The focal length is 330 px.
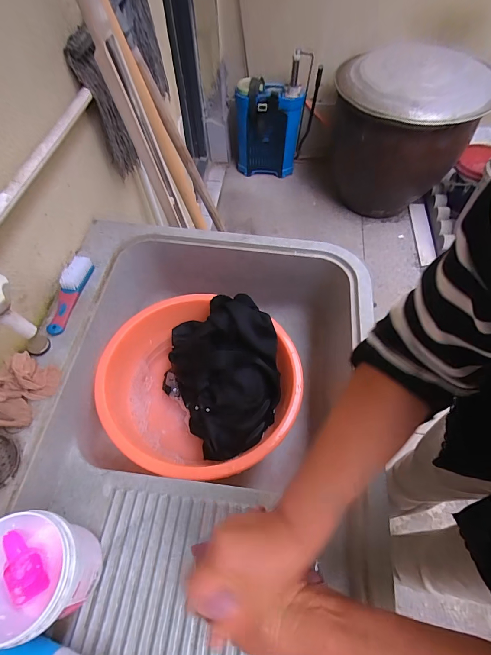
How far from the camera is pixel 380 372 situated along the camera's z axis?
0.981 feet

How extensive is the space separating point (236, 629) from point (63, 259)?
62.5 centimetres

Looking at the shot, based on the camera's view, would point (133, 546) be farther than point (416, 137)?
No

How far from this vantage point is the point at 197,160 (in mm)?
2170

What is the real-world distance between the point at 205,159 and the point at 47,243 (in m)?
1.860

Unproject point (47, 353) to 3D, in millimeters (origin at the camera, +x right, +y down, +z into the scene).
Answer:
(-322, 46, 521)

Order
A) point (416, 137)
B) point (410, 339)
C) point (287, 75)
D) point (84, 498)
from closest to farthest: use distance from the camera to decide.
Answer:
point (410, 339)
point (84, 498)
point (416, 137)
point (287, 75)

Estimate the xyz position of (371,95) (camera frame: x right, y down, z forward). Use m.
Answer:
(0.531, -0.966, 1.531)

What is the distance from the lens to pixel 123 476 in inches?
19.23

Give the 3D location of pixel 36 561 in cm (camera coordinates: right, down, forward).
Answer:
(-28.0, 31.4, 39.5)

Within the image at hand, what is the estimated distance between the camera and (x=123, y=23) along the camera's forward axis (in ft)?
2.444

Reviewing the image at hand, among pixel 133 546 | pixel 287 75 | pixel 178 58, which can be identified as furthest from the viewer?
pixel 287 75

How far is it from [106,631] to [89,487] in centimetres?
18.8

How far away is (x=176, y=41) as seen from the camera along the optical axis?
1699 millimetres

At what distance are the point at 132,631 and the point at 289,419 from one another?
1.190 ft

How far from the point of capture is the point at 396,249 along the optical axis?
1.795m

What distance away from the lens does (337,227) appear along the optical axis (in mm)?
1915

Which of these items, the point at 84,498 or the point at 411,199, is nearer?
the point at 84,498

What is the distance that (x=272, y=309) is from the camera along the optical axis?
77.5cm

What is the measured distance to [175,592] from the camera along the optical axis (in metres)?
0.391

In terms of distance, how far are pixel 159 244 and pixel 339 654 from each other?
0.680 metres

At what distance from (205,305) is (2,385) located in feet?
1.242

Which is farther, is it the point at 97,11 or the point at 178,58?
the point at 178,58
